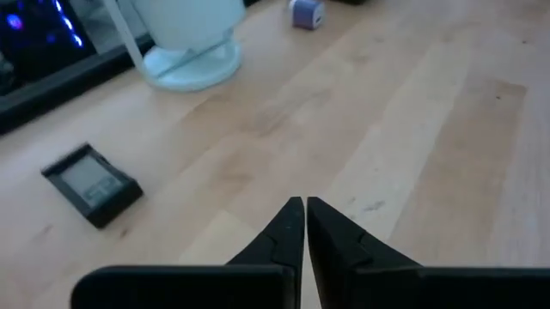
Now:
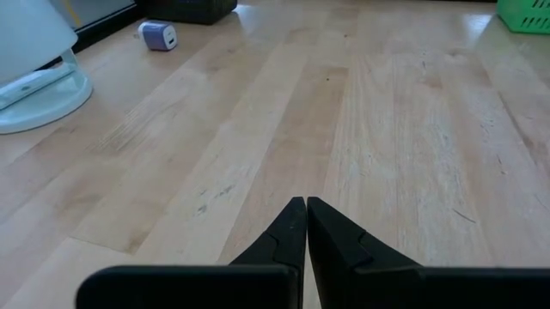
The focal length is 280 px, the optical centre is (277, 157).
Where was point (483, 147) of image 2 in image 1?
out of view
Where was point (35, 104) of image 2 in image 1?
[196, 68]
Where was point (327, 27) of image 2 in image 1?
[499, 26]
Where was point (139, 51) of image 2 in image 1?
[282, 26]
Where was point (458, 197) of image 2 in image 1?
out of view
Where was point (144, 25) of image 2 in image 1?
[297, 0]
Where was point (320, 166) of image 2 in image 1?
[487, 208]
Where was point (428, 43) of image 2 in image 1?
out of view
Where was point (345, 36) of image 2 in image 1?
[523, 41]
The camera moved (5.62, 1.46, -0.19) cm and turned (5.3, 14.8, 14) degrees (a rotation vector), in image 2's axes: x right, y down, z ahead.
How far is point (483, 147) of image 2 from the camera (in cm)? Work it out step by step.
Match in image 1: out of view, so can't triangulate
Depth ≈ 20.3 cm
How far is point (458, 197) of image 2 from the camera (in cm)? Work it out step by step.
Match in image 1: out of view, so can't triangulate
Depth ≈ 17.1 cm
